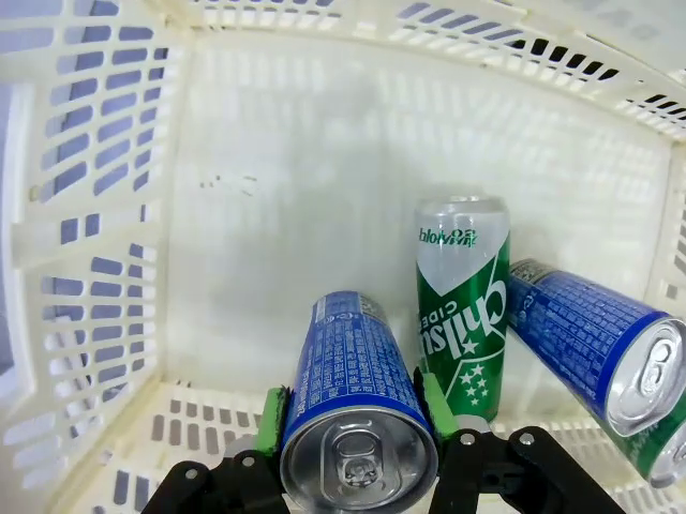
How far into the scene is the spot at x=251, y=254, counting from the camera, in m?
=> 0.234 m
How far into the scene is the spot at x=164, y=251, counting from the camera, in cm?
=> 22.9 cm
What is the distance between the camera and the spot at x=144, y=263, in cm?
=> 20.9 cm
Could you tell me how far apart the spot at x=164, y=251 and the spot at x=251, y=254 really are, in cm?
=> 5.7 cm
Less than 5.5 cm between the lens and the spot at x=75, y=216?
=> no
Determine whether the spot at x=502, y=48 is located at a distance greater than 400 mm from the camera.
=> no
